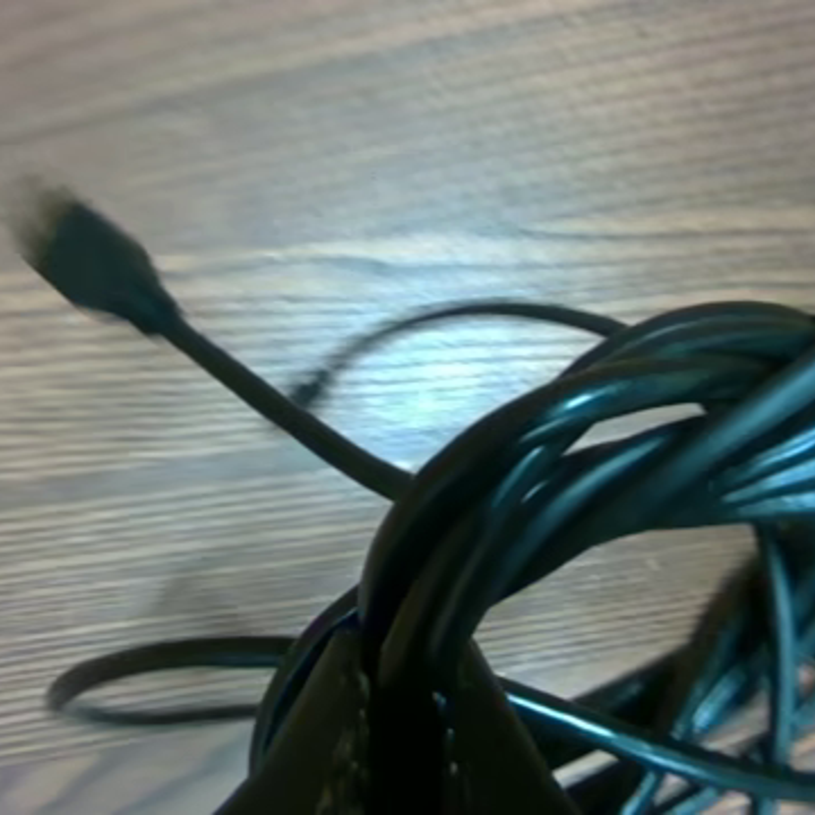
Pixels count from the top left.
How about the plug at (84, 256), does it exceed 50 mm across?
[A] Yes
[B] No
[B] No

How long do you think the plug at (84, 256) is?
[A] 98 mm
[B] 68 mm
[B] 68 mm

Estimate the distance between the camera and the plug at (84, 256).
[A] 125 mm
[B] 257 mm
[B] 257 mm

